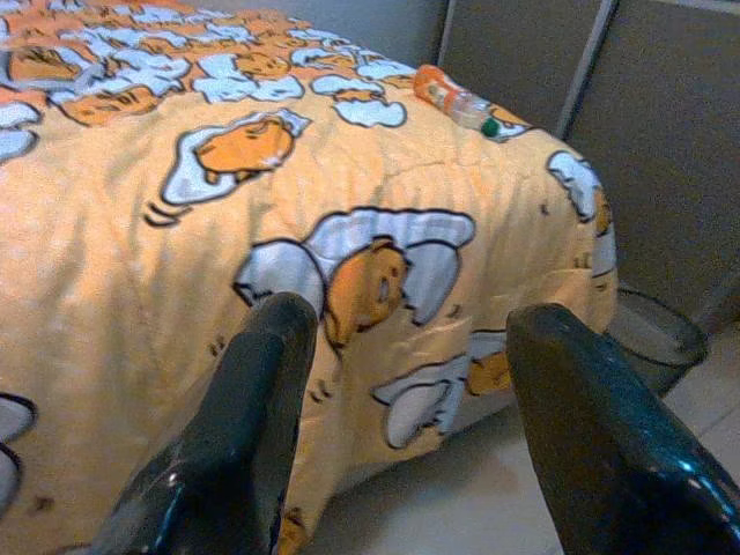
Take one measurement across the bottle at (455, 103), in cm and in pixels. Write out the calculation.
Actual span ~ 5.3 cm
Opposite edges: (448, 115), (466, 89)
Span in the image = sqrt((466 - 448)**2 + (115 - 89)**2) = 32 px
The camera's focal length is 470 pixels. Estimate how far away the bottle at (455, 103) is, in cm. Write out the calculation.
Depth = focal length * actual span / span in the image = 470 * 5.3 / 32 = 77.8 cm
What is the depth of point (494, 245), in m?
0.609
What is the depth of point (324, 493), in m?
0.600
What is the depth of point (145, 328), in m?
0.408
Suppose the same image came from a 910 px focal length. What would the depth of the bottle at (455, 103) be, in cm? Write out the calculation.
Depth = focal length * actual span / span in the image = 910 * 5.3 / 32 = 150.7 cm
